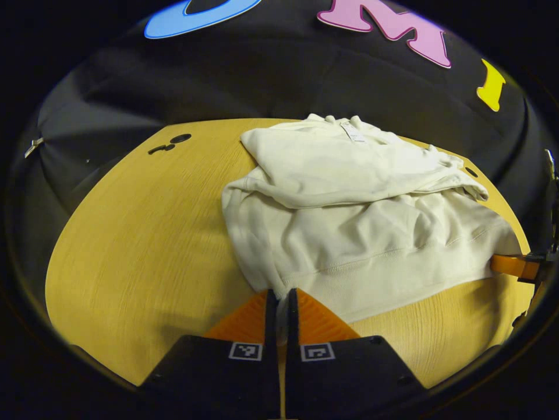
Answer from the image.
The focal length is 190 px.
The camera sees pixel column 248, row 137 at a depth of 31.9cm.
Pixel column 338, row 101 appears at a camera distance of 36.0cm.
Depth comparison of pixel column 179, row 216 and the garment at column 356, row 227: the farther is pixel column 179, row 216.
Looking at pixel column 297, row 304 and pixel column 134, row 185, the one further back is pixel column 134, row 185.
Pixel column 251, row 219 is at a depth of 18.8cm.
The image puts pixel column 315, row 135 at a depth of 31.8cm.
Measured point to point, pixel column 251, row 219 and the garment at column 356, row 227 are 10.5cm apart.
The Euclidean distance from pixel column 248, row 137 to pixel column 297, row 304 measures 31.3cm.
